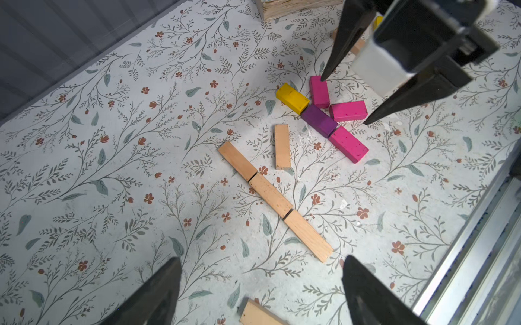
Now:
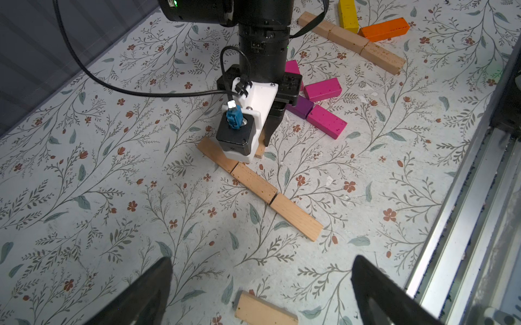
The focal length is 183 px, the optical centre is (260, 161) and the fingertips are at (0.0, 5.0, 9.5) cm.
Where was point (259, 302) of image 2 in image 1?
[264, 311]
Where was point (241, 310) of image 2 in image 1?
[246, 317]
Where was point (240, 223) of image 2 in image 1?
[252, 232]
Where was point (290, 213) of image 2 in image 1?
[302, 230]
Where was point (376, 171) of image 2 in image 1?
[390, 201]
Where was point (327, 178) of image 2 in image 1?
[342, 201]
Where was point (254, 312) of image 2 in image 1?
[258, 321]
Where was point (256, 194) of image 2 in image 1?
[271, 207]
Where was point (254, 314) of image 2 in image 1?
[258, 322]
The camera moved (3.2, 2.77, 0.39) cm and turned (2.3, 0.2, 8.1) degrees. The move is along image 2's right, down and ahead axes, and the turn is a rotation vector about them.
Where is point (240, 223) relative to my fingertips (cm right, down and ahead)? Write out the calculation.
In image 1: (252, 232)
Lens distortion: small
Without the rotation = (252, 232) rotated by (-2.3, -0.2, -8.1) degrees = (262, 241)
Disparity in x = 262 − 240 = 22 px
Pixels from centre = 262 − 260 = 2 px
Depth = (focal length × move right − pixels from centre × move ahead) / disparity = (183 × 3.2 − 2 × 0.39) / 22 = (585.6 − 0.78) / 22 = 584.82 / 22 = 26.6 cm
Right of the camera ≈ -2.9 cm
Down from the camera ≈ 8.4 cm
From the fingertips = (right, down, depth) − fingertips = (-2.9, 8.4, 26.6) − (0.0, 5.0, 9.5) = (-2.9, 3.4, 17.1) cm
Between the fingers? no
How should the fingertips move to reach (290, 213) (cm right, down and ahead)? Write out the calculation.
In image 1: (302, 230)
Lens distortion: small
Without the rotation = (302, 230) rotated by (-2.3, -0.2, -8.1) degrees = (312, 232)
Disparity in x = 312 − 290 = 22 px
Pixels from centre = 312 − 260 = 52 px
Depth = (focal length × move right − pixels from centre × move ahead) / disparity = (183 × 3.2 − 52 × 0.39) / 22 = (585.6 − 20.28) / 22 = 565.32 / 22 = 25.7 cm
Right of the camera ≈ 4.2 cm
Down from the camera ≈ 6.8 cm
From the fingertips = (right, down, depth) − fingertips = (4.2, 6.8, 25.7) − (0.0, 5.0, 9.5) = (4.2, 1.8, 16.2) cm
Between the fingers? no
